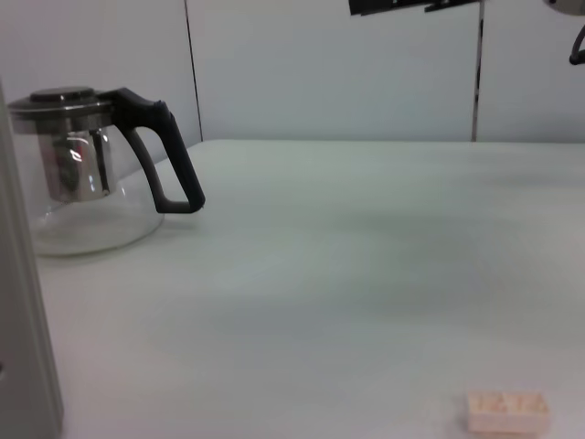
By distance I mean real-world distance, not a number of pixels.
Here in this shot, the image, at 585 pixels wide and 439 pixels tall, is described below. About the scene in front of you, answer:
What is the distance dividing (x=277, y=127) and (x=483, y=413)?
617mm

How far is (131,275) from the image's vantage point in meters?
0.399

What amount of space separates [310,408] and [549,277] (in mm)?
198

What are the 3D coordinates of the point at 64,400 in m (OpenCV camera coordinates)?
(-0.108, 0.086, 0.272)

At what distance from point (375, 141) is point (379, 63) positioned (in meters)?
0.102

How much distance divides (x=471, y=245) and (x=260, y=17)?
1.566 feet

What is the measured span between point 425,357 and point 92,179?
0.290 meters

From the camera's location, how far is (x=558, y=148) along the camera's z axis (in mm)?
661

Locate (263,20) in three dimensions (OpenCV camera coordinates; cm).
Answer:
(-3.1, -27.3, 75.2)

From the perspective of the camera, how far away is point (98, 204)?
0.465 m

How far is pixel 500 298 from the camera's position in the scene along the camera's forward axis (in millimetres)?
341

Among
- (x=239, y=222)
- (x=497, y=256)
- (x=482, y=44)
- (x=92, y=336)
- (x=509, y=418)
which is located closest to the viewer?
(x=509, y=418)

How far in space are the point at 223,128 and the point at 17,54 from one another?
14.34 inches

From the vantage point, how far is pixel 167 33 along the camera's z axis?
0.733 metres

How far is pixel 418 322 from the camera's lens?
32.0cm

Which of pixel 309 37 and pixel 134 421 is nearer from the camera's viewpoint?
pixel 134 421

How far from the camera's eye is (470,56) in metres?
0.689

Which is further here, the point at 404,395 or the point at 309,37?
the point at 309,37

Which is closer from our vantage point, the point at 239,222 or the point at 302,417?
the point at 302,417

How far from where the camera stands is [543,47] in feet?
2.165

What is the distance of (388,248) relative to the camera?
1.376ft

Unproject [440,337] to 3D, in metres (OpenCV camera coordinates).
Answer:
(0.083, 0.062, 0.305)

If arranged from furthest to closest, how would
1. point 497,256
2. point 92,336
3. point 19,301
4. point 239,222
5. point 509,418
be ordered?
point 239,222 > point 497,256 > point 92,336 > point 509,418 > point 19,301
